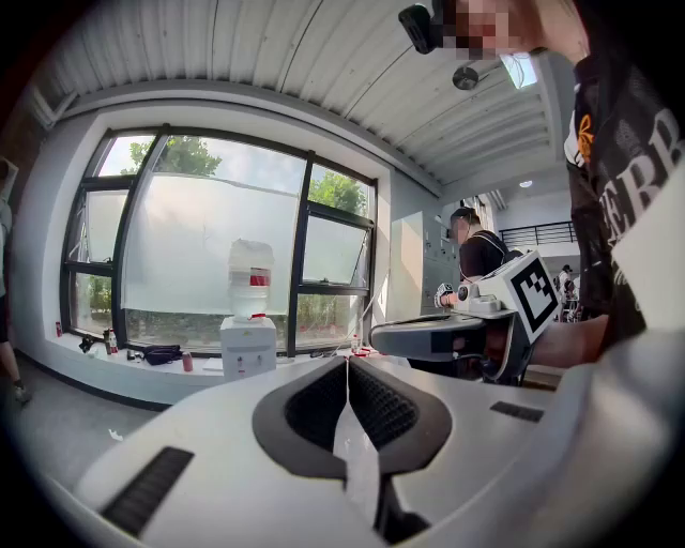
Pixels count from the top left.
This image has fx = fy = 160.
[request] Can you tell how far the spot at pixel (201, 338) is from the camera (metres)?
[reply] 1.14 m
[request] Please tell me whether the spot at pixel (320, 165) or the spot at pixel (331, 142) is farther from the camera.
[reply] The spot at pixel (320, 165)
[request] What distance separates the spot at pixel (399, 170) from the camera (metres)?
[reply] 1.97 m
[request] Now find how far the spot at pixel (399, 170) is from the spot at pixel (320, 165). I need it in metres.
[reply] 1.10 m
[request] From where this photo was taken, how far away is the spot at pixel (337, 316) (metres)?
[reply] 1.89 m
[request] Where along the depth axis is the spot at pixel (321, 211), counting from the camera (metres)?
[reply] 1.67 m
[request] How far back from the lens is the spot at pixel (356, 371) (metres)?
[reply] 0.10 m
